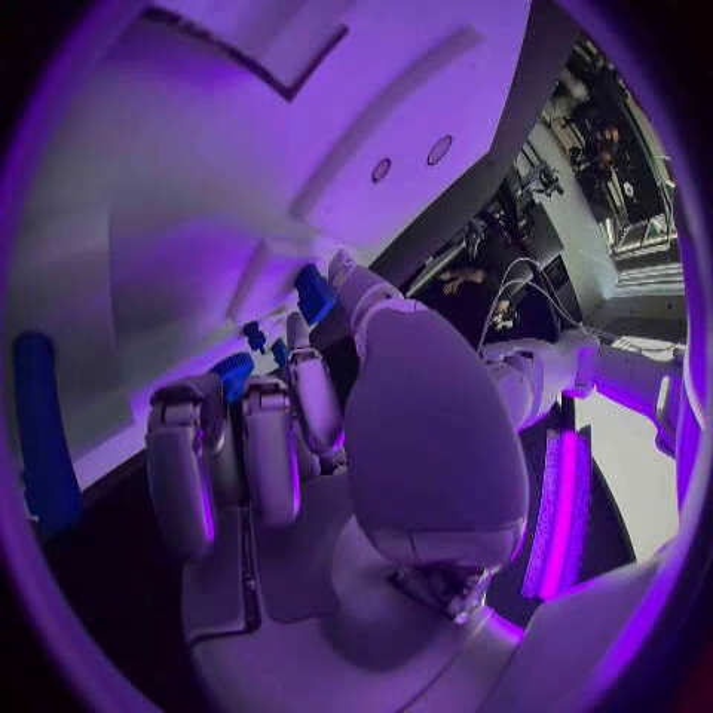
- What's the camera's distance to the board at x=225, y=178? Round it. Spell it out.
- five centimetres
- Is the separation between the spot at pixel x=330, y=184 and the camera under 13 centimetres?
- yes
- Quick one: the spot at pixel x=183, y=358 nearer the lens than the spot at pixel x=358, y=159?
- no
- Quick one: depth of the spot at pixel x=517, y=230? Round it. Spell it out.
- forty-two centimetres
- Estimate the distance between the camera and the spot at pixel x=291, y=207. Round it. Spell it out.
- eight centimetres
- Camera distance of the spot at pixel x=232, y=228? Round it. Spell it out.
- seven centimetres
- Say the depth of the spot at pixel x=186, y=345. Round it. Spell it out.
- ten centimetres
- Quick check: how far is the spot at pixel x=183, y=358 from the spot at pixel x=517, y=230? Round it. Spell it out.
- seventy-three centimetres
